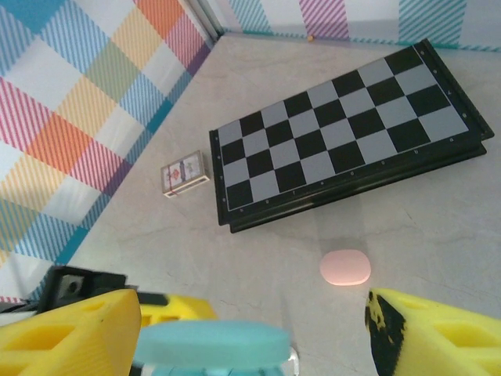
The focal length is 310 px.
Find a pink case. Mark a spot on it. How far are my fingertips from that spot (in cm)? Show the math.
Where the fingertips would meet: at (251, 305), depth: about 9.3 cm
Pink case: at (344, 267), depth: about 36.9 cm
Ahead = object depth - fingertip depth = 36.9 - 9.3 = 27.6 cm
Right of the fingertips: about 11.6 cm
Down from the fingertips: about 5.9 cm
Total distance = sqrt(ahead^2 + right^2 + down^2) = sqrt(27.6^2 + 11.6^2 + 5.9^2) = 30.5 cm
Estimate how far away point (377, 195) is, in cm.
41.2
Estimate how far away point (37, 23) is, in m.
0.492
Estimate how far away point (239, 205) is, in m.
0.447
